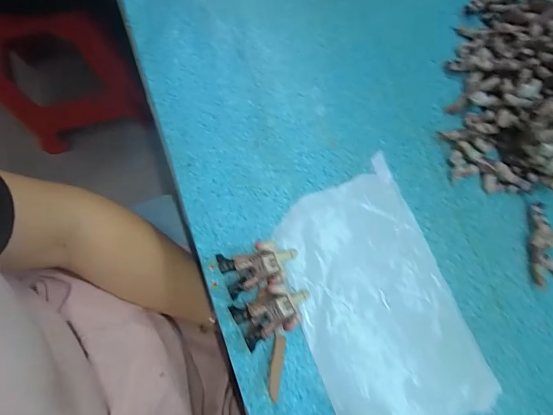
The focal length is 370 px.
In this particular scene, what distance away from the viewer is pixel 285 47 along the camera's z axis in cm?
34.6

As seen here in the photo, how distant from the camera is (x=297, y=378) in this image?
282mm

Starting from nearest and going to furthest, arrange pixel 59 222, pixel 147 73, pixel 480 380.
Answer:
pixel 480 380
pixel 59 222
pixel 147 73

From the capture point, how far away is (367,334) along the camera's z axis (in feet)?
0.937

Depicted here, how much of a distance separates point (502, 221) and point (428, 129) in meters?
0.097

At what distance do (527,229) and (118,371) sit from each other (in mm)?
366

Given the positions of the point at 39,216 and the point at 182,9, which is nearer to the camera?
the point at 39,216

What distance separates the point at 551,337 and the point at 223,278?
0.256m

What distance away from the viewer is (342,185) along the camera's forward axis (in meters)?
0.313

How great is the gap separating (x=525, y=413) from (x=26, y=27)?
929mm

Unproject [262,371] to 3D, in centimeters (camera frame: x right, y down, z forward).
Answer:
(-1.1, 12.7, 28.4)

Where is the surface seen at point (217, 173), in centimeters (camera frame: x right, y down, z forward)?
(-5.1, -2.9, 32.0)

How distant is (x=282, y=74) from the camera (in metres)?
0.340

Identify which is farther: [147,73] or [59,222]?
[147,73]

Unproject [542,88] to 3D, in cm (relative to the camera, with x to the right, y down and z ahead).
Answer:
(20.0, -9.0, 27.6)

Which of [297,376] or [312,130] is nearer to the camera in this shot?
[297,376]

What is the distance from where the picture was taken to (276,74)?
0.340m

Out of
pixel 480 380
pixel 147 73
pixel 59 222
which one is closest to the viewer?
pixel 480 380

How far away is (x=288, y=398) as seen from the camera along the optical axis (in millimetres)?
279

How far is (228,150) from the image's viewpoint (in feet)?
1.067

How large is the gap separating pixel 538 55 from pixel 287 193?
229 mm

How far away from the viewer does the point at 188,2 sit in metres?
0.358

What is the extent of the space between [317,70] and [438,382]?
0.277 metres
